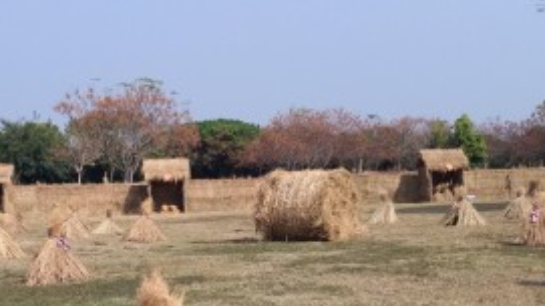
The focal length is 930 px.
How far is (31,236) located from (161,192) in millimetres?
16064

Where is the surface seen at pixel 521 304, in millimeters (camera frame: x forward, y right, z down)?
(11237, 2984, 1823)

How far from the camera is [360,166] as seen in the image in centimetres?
7138

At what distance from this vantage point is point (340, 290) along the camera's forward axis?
13.0 m

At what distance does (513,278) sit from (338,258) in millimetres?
4671

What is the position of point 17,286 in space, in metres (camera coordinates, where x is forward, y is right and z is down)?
(14.32, -3.99, 2.09)

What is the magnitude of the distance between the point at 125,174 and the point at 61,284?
5063 centimetres

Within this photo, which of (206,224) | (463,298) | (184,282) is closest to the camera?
(463,298)

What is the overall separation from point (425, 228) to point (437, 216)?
697cm

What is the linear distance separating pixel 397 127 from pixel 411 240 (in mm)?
58206

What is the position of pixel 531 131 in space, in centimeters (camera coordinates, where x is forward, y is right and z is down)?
(7532, 2056, -162)

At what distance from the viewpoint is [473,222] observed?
86.7 ft

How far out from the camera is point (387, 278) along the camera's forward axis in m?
14.3

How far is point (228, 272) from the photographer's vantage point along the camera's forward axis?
15689 millimetres

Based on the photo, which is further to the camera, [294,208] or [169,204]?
[169,204]

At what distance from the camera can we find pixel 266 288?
43.8 feet

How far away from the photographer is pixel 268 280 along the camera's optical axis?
47.1ft

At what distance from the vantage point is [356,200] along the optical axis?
933 inches

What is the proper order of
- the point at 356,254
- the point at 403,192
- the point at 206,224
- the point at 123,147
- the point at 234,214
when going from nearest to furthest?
the point at 356,254 → the point at 206,224 → the point at 234,214 → the point at 403,192 → the point at 123,147

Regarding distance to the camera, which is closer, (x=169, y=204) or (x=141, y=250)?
(x=141, y=250)

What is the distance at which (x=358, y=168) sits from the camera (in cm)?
7282

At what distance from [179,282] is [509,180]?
1449 inches

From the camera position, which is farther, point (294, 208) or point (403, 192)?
point (403, 192)
